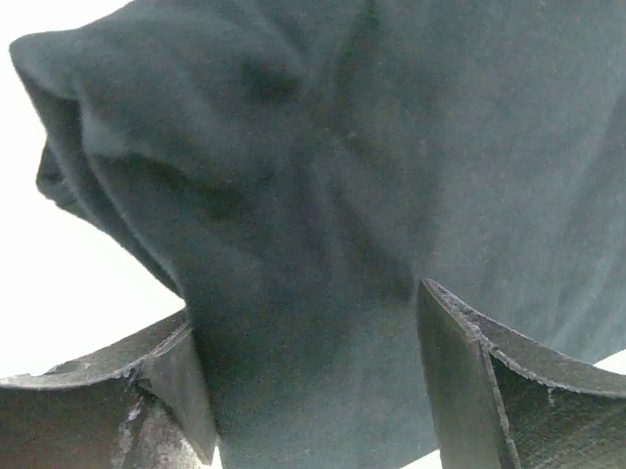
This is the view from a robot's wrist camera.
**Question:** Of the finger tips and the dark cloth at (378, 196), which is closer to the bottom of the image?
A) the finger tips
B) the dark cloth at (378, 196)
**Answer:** A)

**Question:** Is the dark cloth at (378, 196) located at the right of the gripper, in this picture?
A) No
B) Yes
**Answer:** B)

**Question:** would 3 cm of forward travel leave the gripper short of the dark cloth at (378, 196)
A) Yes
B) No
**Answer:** B)

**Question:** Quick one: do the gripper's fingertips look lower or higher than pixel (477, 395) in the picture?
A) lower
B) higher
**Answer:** B)

